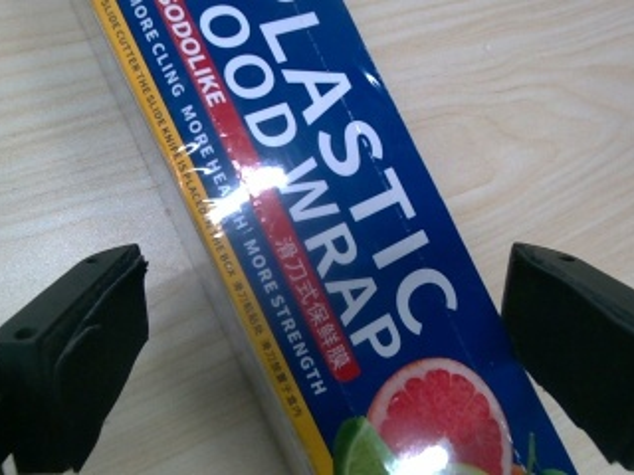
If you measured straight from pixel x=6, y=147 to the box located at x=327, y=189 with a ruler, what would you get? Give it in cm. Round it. 10 centimeters
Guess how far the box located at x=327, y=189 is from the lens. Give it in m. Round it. 0.09 meters
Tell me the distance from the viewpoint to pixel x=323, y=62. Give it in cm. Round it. 9 centimeters
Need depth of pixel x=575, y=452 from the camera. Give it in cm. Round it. 15 centimeters
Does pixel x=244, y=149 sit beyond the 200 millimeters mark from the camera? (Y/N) N
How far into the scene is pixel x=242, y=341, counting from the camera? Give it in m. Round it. 0.13 meters
